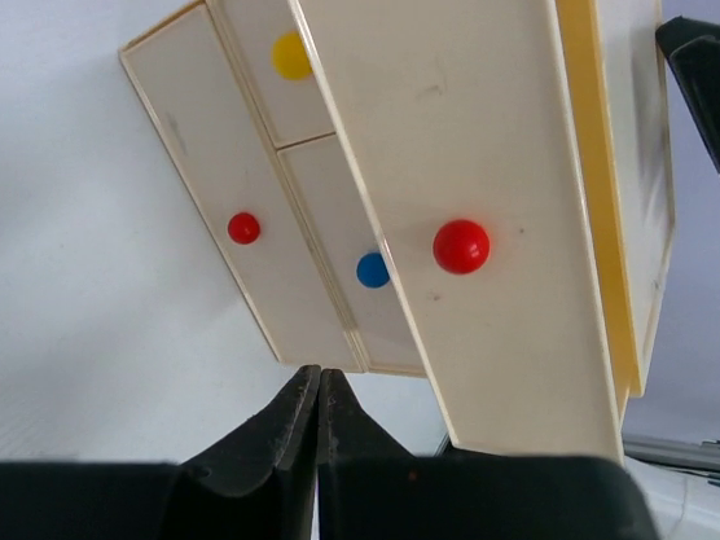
> If the camera photo were rotated 180 degrees, which side of the small red knob at (244, 227) would the blue knob at (373, 275) appear on: right or left?
left
> If the camera image were flipped horizontally, on which side of the blue knob at (373, 275) would the small red knob at (244, 227) appear, left or right?
right
